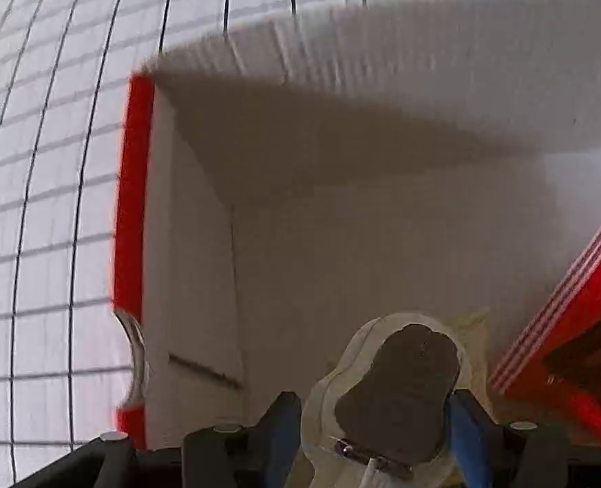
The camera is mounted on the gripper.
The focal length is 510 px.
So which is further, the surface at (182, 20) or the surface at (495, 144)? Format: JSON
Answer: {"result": "surface at (182, 20)"}
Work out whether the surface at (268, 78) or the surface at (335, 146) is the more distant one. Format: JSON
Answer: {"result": "surface at (335, 146)"}
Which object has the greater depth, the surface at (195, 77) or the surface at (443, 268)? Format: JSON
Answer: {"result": "surface at (443, 268)"}
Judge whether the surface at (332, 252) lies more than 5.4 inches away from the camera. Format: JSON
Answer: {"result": true}
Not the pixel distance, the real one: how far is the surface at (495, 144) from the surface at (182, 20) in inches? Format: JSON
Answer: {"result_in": 9}
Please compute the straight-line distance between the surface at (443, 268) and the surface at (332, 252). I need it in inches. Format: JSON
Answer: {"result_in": 2}
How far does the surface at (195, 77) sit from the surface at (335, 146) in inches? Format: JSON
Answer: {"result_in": 3}
